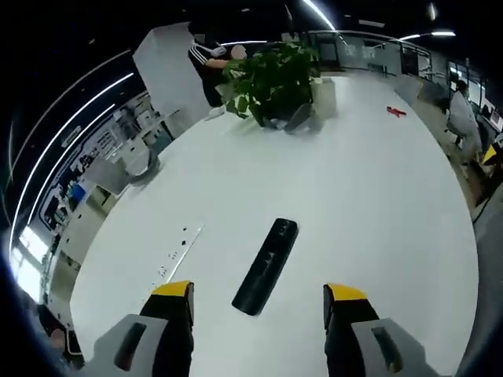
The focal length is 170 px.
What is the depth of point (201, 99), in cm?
207.8
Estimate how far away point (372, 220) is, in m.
0.220
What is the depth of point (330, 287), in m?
0.088
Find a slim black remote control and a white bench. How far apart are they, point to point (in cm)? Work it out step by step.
Slim black remote control: pixel (266, 266), depth ≈ 21.8 cm
White bench: pixel (370, 204), depth ≈ 23.9 cm
Gap in the image plane ≈ 19.8 cm
Depth gap = 23.9 − 21.8 = 2.1 cm
Total distance = √(gap in the image plane² + depth gap²) = √(19.8² + 2.1²) = 19.9 cm
